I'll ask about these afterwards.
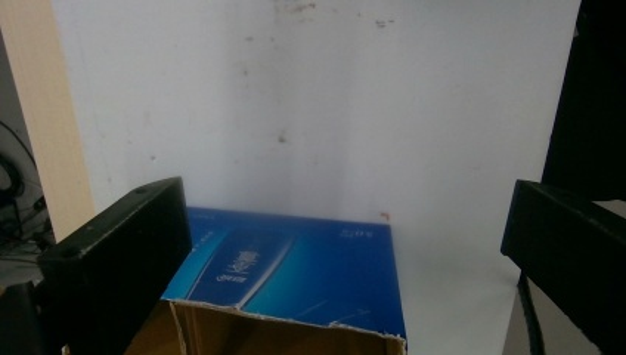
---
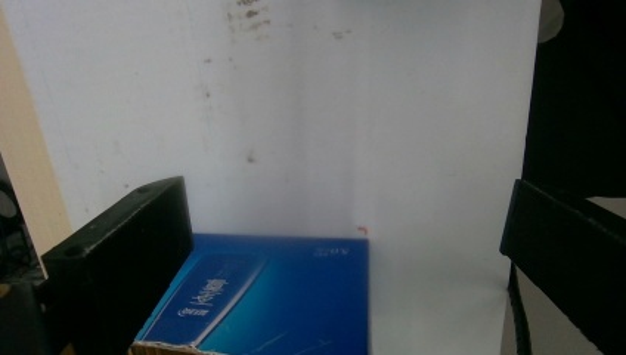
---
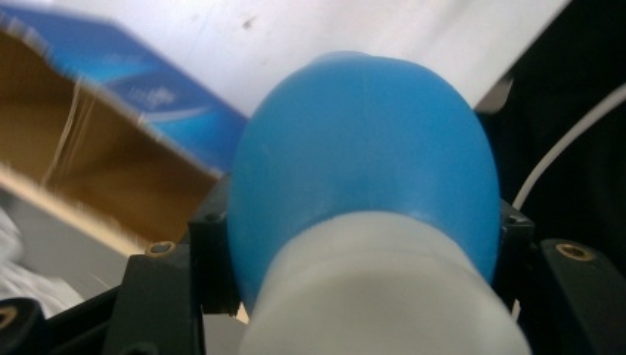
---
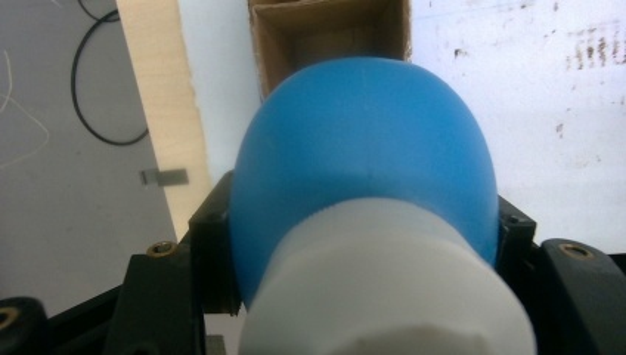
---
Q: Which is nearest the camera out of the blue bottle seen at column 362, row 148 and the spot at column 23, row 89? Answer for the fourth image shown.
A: The blue bottle seen at column 362, row 148.
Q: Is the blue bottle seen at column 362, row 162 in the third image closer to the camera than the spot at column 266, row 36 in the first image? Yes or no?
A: Yes.
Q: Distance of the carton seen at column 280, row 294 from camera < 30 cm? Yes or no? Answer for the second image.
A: Yes.
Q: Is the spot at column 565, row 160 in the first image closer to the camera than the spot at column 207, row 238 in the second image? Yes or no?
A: No.
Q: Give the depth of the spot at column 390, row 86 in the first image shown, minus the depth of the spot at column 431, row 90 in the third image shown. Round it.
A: 22 cm.
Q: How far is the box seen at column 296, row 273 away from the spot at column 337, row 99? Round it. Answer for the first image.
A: 17 cm.
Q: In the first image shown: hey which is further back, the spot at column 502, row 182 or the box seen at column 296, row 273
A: The spot at column 502, row 182.
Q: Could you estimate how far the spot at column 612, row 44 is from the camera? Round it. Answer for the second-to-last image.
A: 41 cm.
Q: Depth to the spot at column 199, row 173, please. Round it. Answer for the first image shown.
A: 36 cm.
